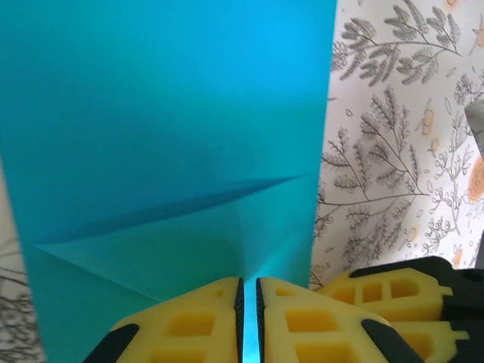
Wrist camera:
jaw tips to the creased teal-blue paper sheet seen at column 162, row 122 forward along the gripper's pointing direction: 0.7 cm
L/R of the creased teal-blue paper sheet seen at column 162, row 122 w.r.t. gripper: left
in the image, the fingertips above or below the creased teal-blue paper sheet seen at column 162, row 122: below
